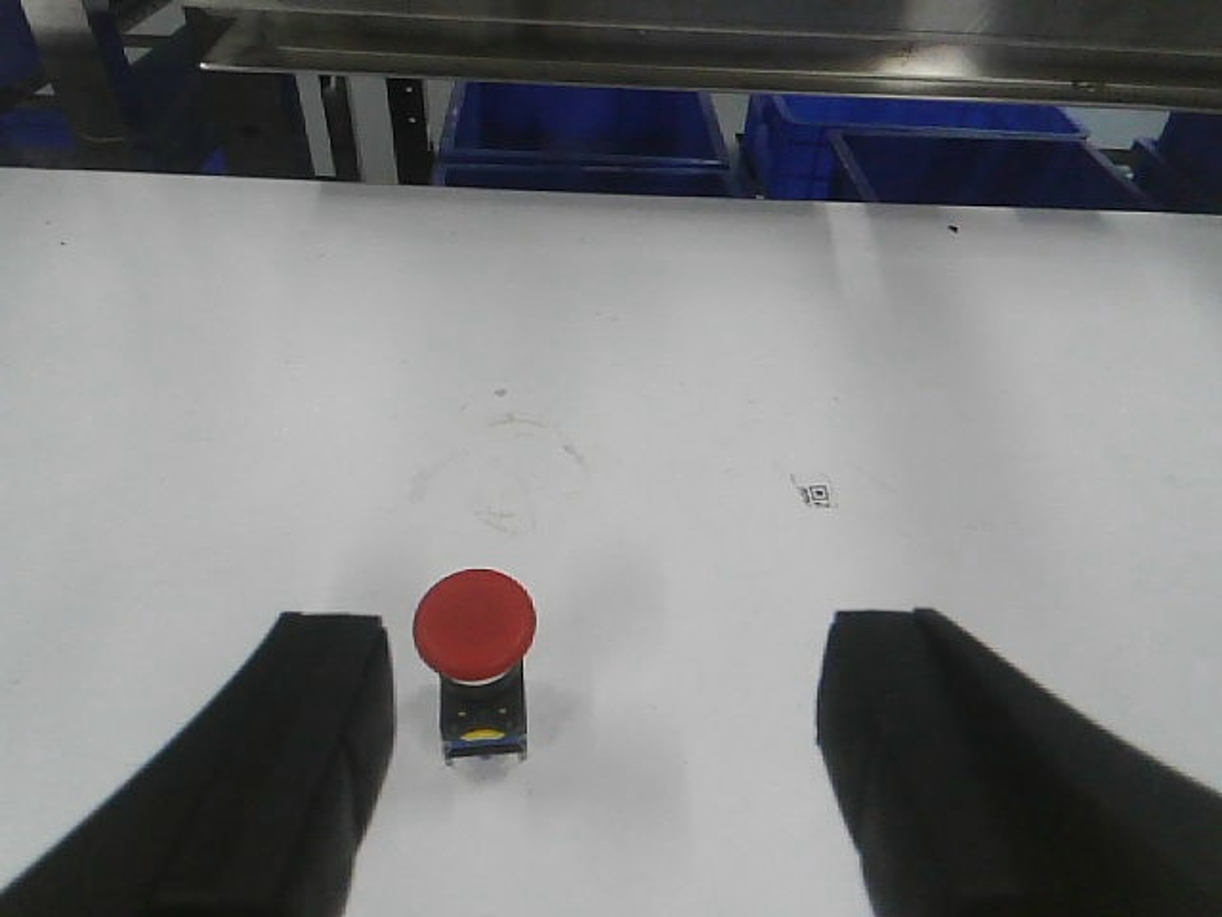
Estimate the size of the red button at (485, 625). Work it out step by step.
True size ≈ 3.7 cm
Edges: (415, 625), (535, 625)
Size in the image = 535 − 415 = 120 px
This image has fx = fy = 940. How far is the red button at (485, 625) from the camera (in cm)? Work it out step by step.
Distance = focal length × true size ÷ size in the image = 940 × 3.7 ÷ 120 = 29.0 cm
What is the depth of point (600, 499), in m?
0.426
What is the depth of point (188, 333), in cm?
47.6
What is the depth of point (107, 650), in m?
0.363
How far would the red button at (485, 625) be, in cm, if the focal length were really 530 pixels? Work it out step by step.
Distance = focal length × true size ÷ size in the image = 530 × 3.7 ÷ 120 = 16.3 cm
